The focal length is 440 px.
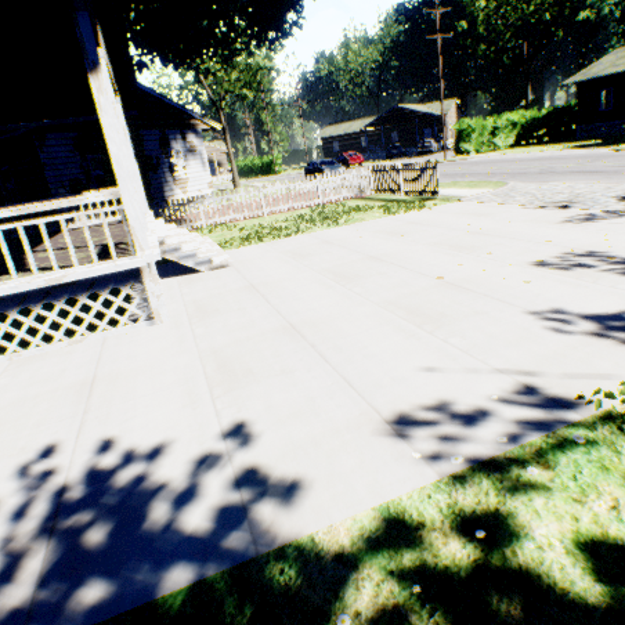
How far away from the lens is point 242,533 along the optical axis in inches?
110

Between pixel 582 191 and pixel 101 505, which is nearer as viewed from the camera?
pixel 101 505

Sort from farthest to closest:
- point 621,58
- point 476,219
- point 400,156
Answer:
point 400,156, point 621,58, point 476,219

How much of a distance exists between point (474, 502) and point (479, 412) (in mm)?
960

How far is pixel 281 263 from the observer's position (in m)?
9.59

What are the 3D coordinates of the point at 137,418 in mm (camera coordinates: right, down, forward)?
(-1681, 1007, 4304)

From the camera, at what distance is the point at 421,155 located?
175ft

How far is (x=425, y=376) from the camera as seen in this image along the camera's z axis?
4.21 m

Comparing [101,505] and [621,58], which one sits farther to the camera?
[621,58]

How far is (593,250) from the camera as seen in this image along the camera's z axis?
707 centimetres

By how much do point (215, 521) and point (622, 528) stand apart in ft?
7.71

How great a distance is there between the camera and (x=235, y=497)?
10.2 ft

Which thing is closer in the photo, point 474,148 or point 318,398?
point 318,398

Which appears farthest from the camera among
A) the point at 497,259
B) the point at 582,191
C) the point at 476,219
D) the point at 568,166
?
the point at 568,166

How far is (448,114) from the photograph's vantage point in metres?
63.0

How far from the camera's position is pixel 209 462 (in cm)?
350

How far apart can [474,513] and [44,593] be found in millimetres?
2524

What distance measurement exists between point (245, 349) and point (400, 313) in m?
2.06

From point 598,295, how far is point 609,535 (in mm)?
3806

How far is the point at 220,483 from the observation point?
10.7 feet

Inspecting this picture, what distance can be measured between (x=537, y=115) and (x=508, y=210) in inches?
1339

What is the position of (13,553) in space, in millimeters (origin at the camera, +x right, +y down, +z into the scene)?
(-1931, 1549, 2932)

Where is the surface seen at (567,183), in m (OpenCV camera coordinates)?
(8.17, -4.16, 13.99)
